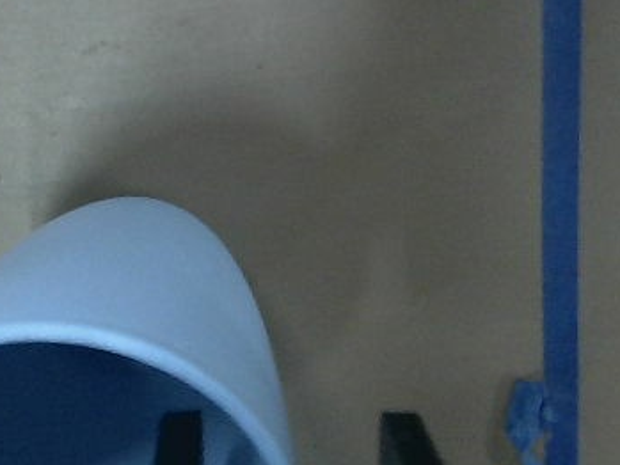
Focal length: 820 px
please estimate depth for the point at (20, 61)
0.202 m
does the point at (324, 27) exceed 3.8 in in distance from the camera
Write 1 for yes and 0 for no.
1
